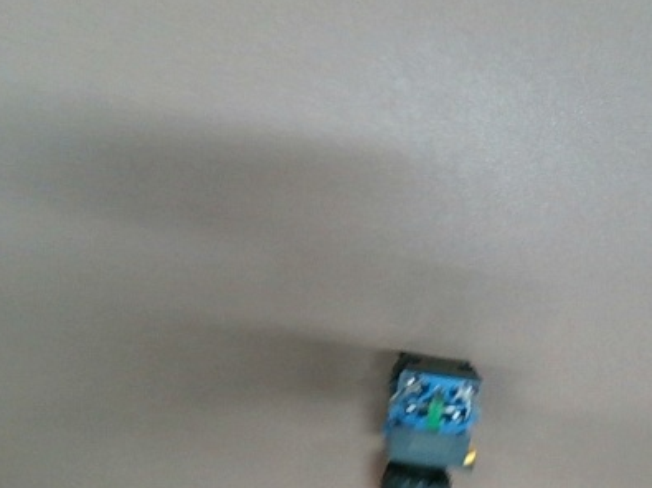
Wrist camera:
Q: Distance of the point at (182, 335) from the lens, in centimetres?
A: 27.5
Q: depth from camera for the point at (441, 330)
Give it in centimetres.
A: 26.9
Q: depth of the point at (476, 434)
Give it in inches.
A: 10.8
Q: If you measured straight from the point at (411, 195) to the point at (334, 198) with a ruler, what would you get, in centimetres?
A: 3.2
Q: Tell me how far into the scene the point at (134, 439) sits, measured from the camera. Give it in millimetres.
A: 283
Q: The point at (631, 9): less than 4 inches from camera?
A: No
